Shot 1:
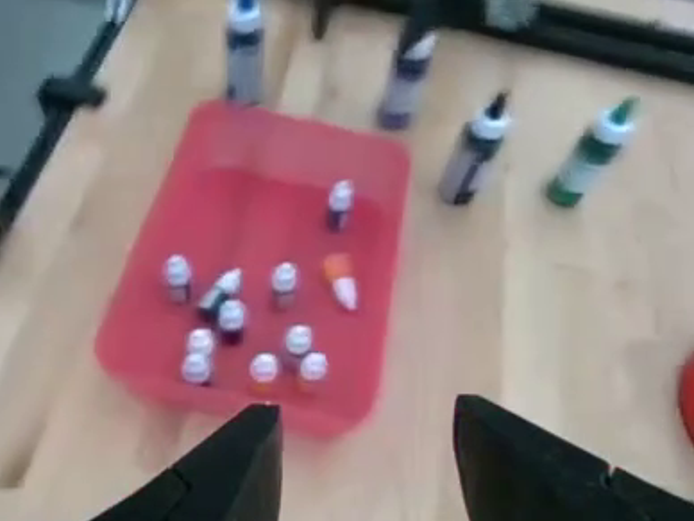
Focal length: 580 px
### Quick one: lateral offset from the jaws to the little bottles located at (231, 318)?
7.2cm left.

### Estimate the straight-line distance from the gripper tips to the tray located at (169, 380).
33.6cm.

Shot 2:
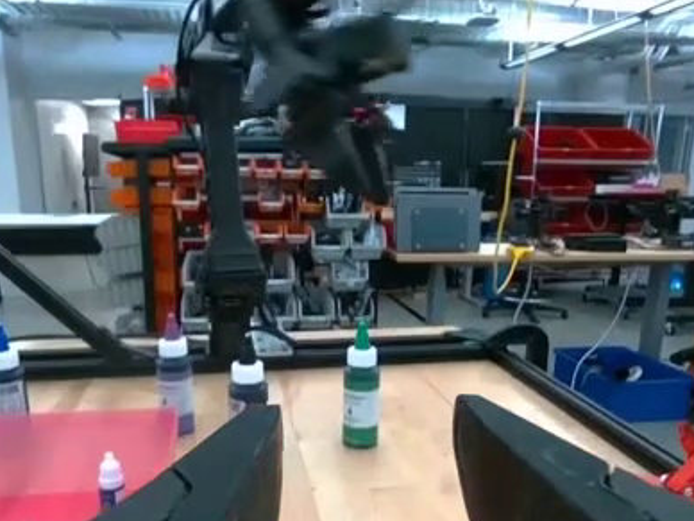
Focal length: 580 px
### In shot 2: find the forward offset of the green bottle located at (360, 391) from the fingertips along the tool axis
38.1cm.

